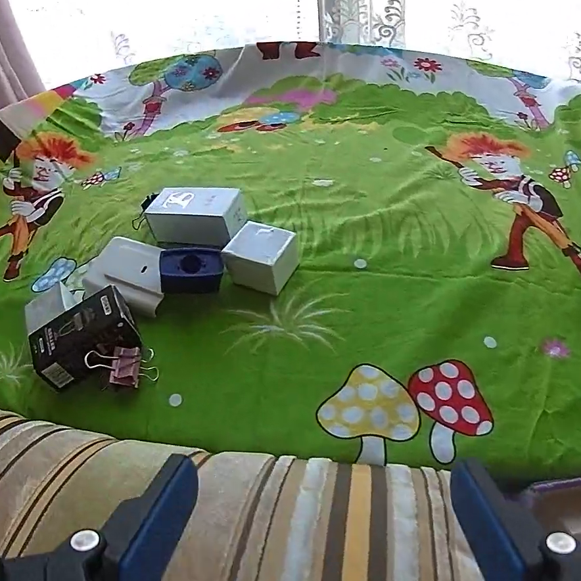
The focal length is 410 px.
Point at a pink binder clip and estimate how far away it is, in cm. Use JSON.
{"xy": [121, 362], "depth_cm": 26.3}
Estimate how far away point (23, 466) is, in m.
0.17
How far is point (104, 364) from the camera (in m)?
0.27
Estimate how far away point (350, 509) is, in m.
0.18
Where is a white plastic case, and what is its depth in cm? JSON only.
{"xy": [124, 273], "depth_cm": 30.4}
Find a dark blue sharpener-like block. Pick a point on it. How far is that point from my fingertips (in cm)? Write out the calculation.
Where the fingertips would meet: at (328, 461), depth: about 12.9 cm
Dark blue sharpener-like block: at (190, 268), depth: about 29.2 cm
Ahead = object depth - fingertip depth = 29.2 - 12.9 = 16.3 cm
Right of the fingertips: about -10.3 cm
Down from the fingertips: about -9.8 cm
Total distance = sqrt(ahead^2 + right^2 + down^2) = sqrt(16.3^2 + (-10.3)^2 + (-9.8)^2) = 21.6 cm
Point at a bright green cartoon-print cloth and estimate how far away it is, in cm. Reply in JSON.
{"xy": [450, 283], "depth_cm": 31.1}
